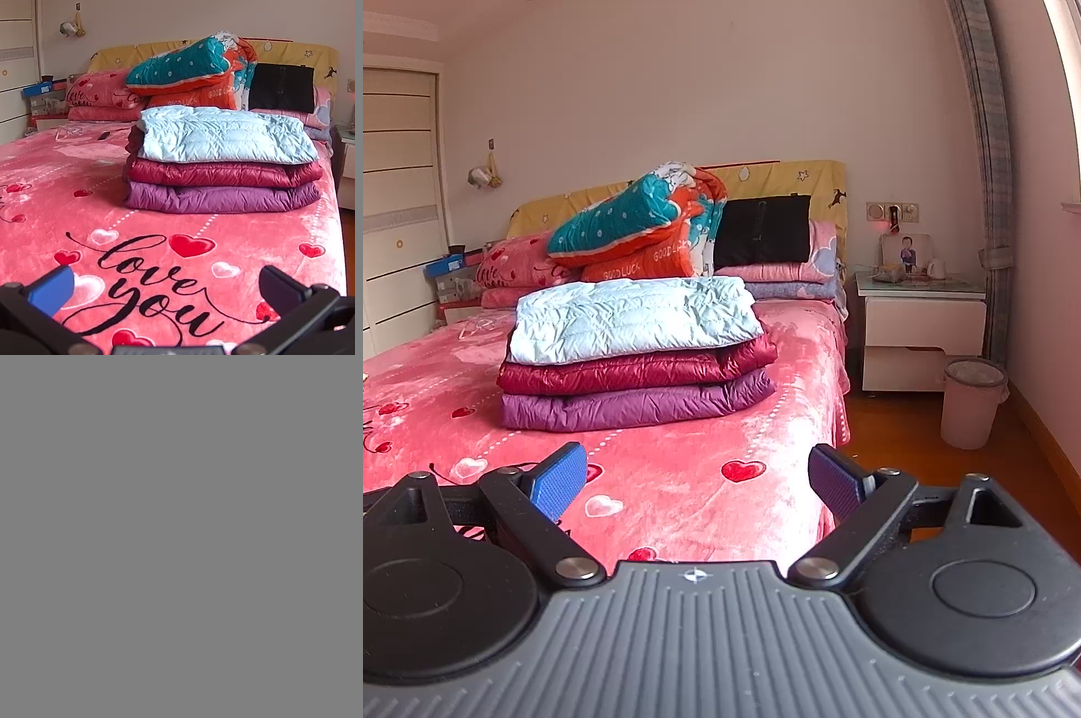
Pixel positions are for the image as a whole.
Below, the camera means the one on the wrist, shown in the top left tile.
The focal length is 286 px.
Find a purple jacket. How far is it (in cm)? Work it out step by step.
Location: (220, 198)
Endpoints: (223, 186), (223, 213)
Span in the image = 213 - 186 = 27 px
Physical span: about 6.2 cm
Distance from the camera = focal length * physical span / span in the image = 286 * 6.2 / 27 = 65.7 cm
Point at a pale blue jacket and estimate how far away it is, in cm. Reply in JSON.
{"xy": [223, 136], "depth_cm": 64.9}
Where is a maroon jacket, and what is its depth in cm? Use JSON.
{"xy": [223, 174], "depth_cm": 63.9}
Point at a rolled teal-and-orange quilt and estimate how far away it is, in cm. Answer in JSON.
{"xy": [189, 67], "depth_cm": 128.7}
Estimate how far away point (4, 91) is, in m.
2.23
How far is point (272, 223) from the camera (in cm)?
61.7
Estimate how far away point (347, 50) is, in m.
1.37
